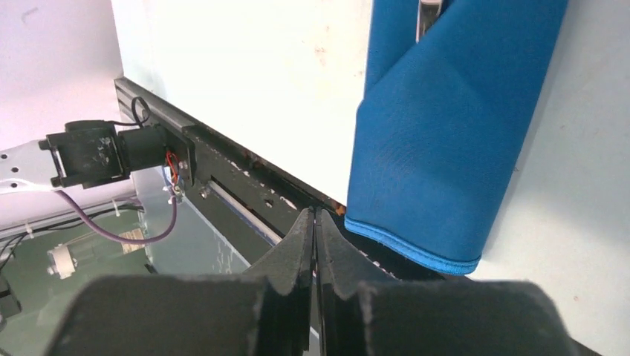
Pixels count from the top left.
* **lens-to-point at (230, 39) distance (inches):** 12
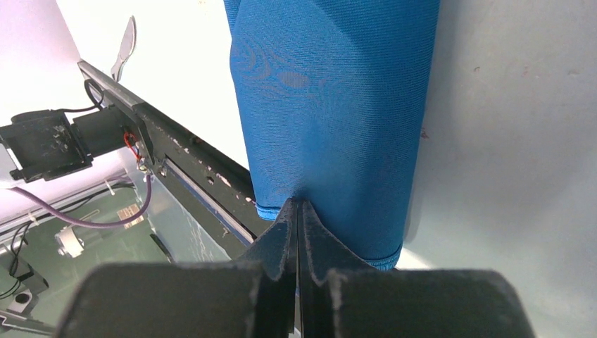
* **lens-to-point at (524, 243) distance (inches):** 4
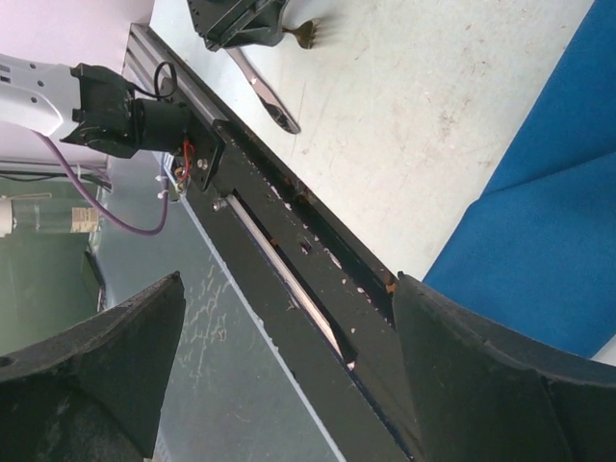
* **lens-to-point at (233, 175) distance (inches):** 18
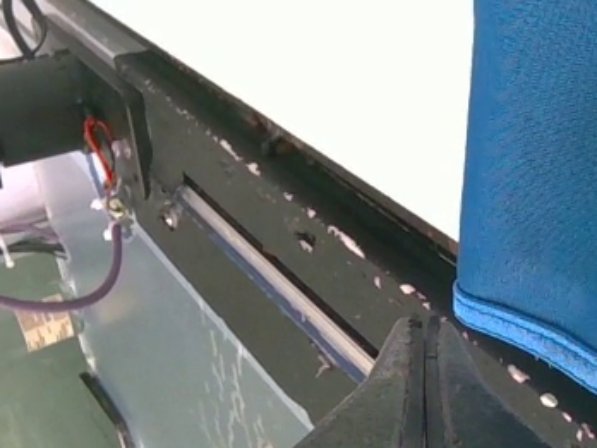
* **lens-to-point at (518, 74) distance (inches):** 6
